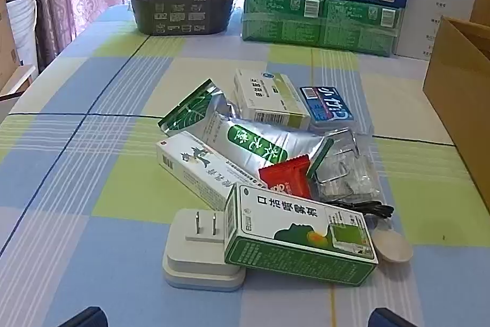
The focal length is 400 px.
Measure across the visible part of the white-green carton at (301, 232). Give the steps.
Physical span ~ 6.1 cm
Edges: (293, 275), (308, 199)
Apparent span = sqrt((308 - 293)**2 + (275 - 199)**2) = 77 px
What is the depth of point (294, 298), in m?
0.300
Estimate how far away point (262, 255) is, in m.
0.277
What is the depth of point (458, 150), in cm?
44.7
